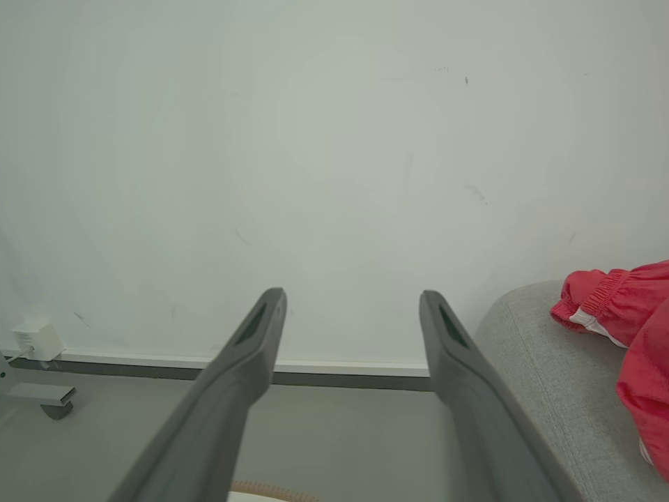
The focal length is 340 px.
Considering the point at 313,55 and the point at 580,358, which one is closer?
the point at 580,358

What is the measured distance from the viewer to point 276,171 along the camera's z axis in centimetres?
60.1

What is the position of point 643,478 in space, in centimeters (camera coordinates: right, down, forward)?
(20.5, 15.1, 19.2)

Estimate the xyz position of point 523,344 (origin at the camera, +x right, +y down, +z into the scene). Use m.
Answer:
(0.208, 0.103, 0.355)

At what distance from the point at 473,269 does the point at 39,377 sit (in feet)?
3.642

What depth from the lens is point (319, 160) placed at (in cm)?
57.8

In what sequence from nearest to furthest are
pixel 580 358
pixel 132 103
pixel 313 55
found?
pixel 580 358
pixel 313 55
pixel 132 103

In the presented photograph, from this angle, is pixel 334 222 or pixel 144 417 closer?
pixel 334 222

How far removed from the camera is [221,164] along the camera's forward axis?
61.6 centimetres

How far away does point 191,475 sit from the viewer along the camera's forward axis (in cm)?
5.6

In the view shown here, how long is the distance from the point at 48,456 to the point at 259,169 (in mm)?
728

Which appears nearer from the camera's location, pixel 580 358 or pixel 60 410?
pixel 580 358

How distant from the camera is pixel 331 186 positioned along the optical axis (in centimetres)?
59.0

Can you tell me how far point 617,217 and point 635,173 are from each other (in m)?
0.070

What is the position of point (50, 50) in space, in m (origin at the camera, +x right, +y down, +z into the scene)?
(-0.475, -0.335, 0.600)

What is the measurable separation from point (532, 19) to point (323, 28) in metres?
0.282

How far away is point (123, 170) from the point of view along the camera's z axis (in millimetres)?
660

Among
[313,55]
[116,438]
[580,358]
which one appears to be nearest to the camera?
[580,358]

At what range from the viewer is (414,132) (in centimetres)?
53.1

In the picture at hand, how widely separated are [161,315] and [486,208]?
71.7 centimetres

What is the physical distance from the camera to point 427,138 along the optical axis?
530 millimetres

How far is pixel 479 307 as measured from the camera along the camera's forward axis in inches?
24.31

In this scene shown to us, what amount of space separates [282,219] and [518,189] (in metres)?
0.401
